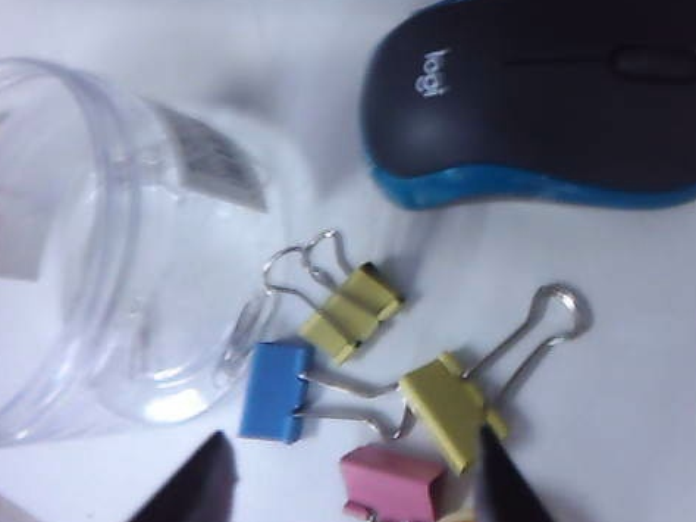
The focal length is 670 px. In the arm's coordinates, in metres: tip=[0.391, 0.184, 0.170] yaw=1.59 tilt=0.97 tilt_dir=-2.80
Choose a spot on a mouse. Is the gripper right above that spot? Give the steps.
Mouse: pixel (580, 90)
Where the gripper would land: (528, 433)
Gap right in the image ≈ 0.026 m
Gap up in the image ≈ 0.071 m
Image right, in the arm's axes = (cos(yaw), sin(yaw)) = (cos(1.59), sin(1.59)) = (-0.019, 1.000)
Image up, in the arm's axes = (-sin(yaw), cos(yaw)) = (-1.000, -0.019)
Move = gap right × image right + gap up × image up = 0.026 × (-0.019, 1.000) + 0.071 × (-1.000, -0.019) = (-0.071, 0.025) m
Goal = tip + move = (0.391, 0.184) + (-0.071, 0.025) = (0.320, 0.209) m
Distance to move = √((-0.071)² + 0.025²) = 0.075 m
Lined up (within 0.02 m)? 0.075 ≥ 0.02, so no
